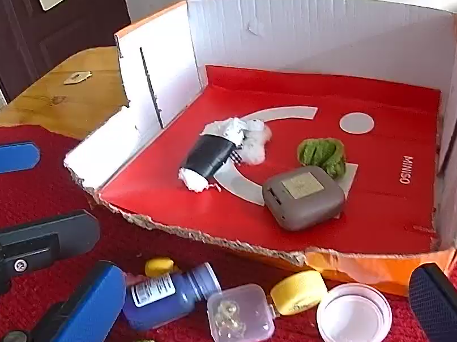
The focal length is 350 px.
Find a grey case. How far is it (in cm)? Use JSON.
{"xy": [303, 198], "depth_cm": 22.3}
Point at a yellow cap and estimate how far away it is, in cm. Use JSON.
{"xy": [299, 291], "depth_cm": 17.0}
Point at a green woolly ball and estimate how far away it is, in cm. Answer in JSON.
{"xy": [322, 156], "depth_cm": 26.1}
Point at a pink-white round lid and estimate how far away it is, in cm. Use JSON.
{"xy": [354, 317], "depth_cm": 17.5}
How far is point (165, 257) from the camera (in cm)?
22.8
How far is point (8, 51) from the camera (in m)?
1.030
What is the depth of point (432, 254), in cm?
14.5
